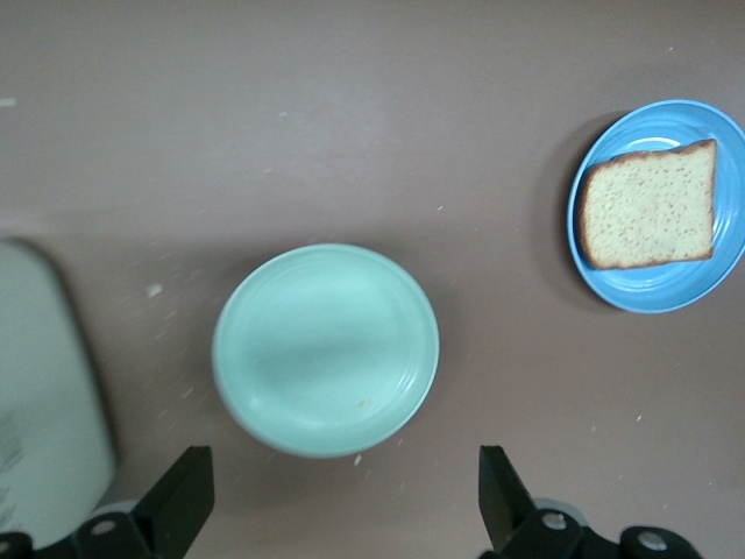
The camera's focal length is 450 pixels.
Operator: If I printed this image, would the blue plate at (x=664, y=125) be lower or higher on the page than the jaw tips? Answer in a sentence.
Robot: The blue plate at (x=664, y=125) is higher in the image.
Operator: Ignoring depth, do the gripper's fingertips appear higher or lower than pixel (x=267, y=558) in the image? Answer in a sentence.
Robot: The gripper's fingertips are higher in the image.
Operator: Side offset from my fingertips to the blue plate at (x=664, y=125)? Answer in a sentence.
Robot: The horizontal offset in the image from the tool tip to the blue plate at (x=664, y=125) is 28cm right.
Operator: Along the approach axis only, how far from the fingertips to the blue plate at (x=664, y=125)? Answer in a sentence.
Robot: The blue plate at (x=664, y=125) lies ahead of the gripper tips, along the gripper axis, by 28cm.
